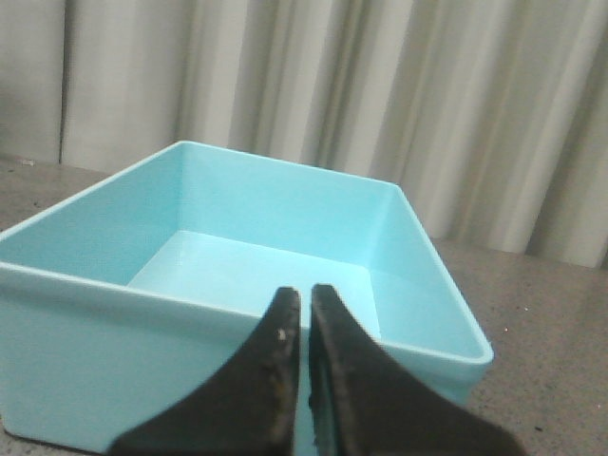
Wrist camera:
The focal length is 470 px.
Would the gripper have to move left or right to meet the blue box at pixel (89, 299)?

The blue box at pixel (89, 299) is positioned to the gripper's left.

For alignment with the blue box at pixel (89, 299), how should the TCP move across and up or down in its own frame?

Aligning the claw with the blue box at pixel (89, 299) in the gripper frame takes 94 millimeters to the left and 40 millimeters down.

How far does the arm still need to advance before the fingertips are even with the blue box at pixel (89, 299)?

The approach-axis offset between the TCP and the blue box at pixel (89, 299) is 87 millimeters.

